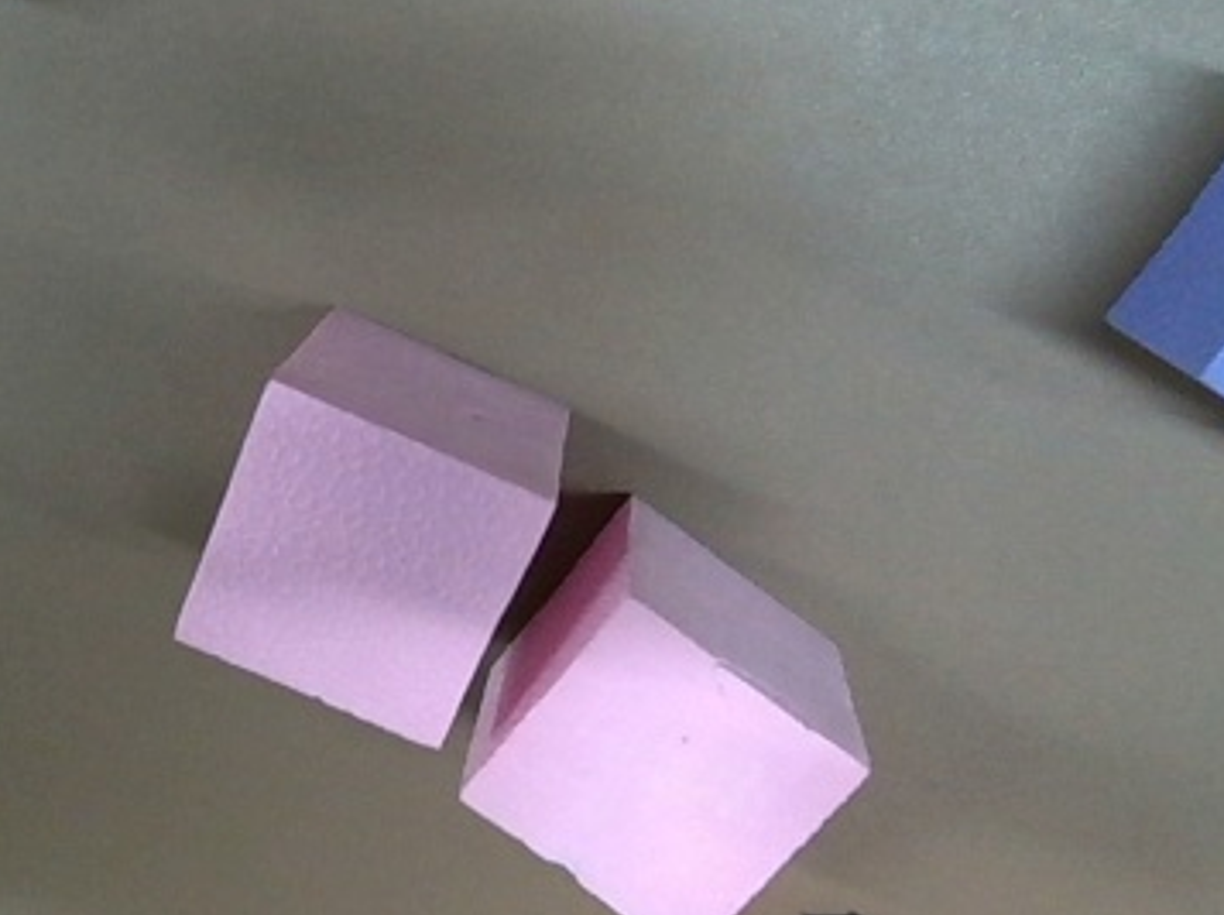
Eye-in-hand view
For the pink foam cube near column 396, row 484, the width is six centimetres.
